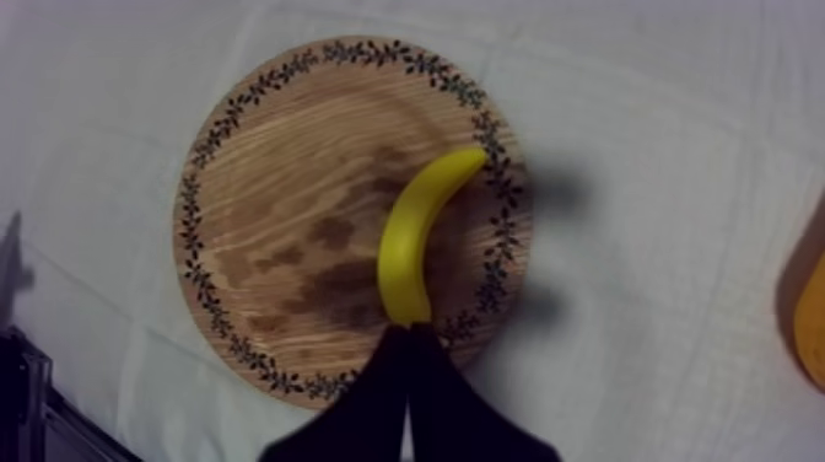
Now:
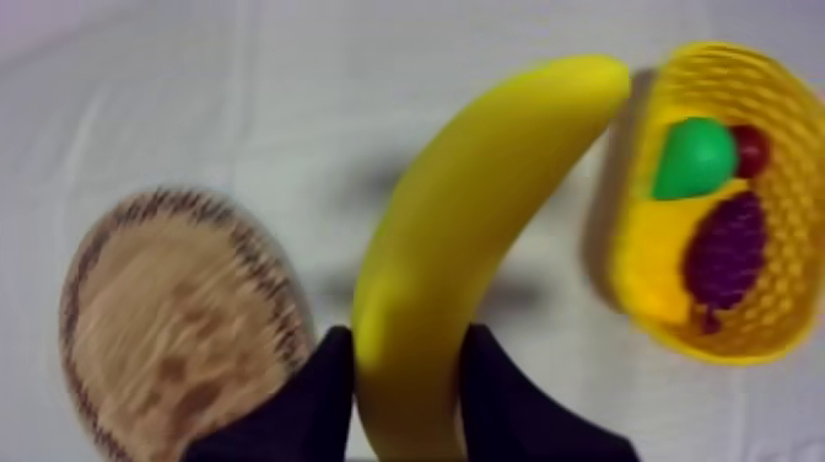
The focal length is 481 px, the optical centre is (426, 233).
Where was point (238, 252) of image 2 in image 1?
[476, 138]
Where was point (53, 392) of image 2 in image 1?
[151, 209]
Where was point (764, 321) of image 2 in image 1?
out of view
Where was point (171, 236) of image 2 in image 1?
[397, 92]
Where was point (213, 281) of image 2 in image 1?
[431, 156]
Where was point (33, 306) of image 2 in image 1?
[170, 109]
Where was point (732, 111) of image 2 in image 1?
out of view
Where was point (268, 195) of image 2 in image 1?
[526, 98]
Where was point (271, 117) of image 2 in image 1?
[551, 28]
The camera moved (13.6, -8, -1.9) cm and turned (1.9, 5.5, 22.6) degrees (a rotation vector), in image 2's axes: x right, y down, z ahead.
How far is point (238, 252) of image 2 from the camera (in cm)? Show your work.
Match in image 1: (476, 138)
Lens distortion: too large to triangulate
Depth ~ 38.4 cm
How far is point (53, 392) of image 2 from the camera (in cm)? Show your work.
Match in image 1: (151, 209)
Lens distortion: too large to triangulate
Depth ~ 40.2 cm
